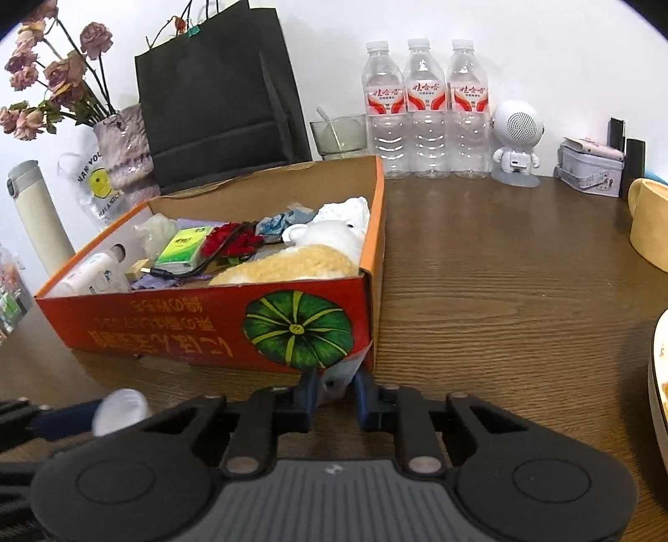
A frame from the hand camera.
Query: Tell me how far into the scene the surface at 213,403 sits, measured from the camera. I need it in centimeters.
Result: 8.3 cm, roughly.
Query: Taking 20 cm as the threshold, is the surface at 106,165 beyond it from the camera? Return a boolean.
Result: true
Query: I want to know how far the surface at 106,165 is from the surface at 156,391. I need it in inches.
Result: Close to 20.0 in.
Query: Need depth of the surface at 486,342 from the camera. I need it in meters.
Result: I'd estimate 0.178 m.
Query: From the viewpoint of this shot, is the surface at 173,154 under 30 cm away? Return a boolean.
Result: false
